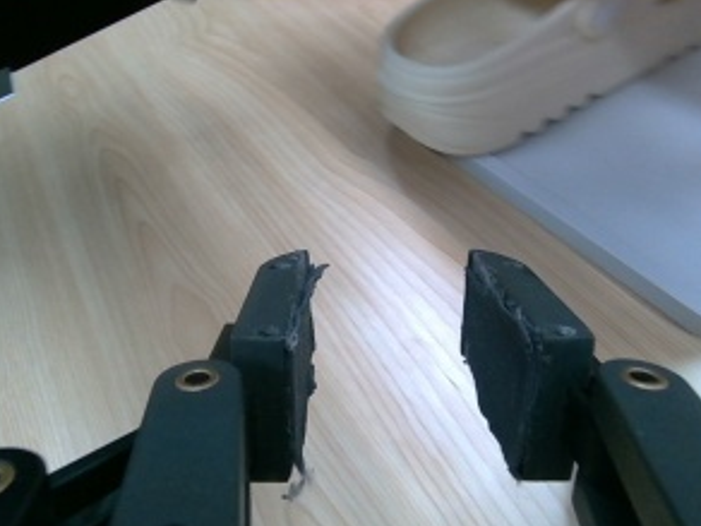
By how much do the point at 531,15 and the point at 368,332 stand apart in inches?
8.01

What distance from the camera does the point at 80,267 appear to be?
0.296 m

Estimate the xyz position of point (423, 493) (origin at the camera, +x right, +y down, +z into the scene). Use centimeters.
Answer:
(2.7, 8.6, 19.4)

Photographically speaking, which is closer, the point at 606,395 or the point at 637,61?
the point at 606,395

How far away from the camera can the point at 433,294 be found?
0.244 metres

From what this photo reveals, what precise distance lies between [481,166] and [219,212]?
14.8cm

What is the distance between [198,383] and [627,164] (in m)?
0.250

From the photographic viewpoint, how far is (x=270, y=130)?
337 mm

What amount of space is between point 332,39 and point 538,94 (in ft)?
0.616

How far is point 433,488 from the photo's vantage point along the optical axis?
0.637 feet

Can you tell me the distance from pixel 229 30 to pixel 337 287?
0.278 metres

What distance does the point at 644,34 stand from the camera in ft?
0.874

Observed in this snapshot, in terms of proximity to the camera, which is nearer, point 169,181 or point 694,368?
point 694,368

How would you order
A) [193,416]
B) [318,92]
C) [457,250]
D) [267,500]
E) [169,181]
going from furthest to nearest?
[318,92] → [169,181] → [457,250] → [267,500] → [193,416]

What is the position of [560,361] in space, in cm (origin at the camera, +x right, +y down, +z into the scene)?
(2.9, 1.4, 7.2)

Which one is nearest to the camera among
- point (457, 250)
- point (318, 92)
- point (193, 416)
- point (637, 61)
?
point (193, 416)

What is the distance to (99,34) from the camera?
0.463m

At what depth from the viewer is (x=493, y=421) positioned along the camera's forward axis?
87 millimetres

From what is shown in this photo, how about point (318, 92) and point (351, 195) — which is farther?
point (318, 92)

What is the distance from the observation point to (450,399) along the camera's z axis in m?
0.213

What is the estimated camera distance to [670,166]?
0.820ft

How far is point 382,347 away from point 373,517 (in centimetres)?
7.0

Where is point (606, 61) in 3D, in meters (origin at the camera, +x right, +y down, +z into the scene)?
(0.130, -0.103, 0.266)
